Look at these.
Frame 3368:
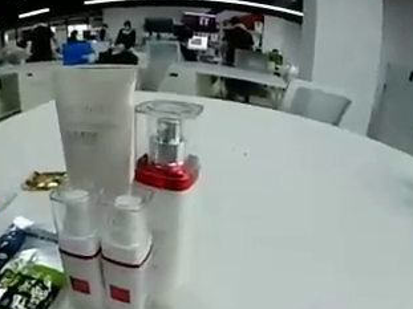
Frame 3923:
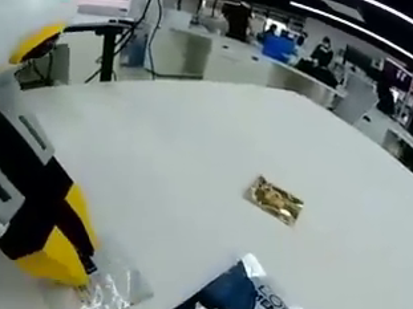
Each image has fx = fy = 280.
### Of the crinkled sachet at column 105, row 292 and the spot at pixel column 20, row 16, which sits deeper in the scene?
crinkled sachet at column 105, row 292

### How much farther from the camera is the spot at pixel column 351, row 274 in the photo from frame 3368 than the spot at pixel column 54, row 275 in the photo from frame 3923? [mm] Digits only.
166

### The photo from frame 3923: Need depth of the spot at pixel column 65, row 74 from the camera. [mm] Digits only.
1825

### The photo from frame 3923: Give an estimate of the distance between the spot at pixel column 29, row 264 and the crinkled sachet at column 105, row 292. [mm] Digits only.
54

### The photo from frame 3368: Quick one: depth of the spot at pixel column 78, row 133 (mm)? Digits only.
178

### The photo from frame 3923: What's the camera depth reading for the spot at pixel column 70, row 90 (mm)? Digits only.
460

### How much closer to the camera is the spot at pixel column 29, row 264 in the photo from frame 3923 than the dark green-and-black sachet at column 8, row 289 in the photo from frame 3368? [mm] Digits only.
70

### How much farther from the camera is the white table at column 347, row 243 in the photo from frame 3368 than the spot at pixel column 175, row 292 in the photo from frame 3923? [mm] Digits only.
183

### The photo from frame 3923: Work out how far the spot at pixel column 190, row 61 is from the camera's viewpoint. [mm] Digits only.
3705

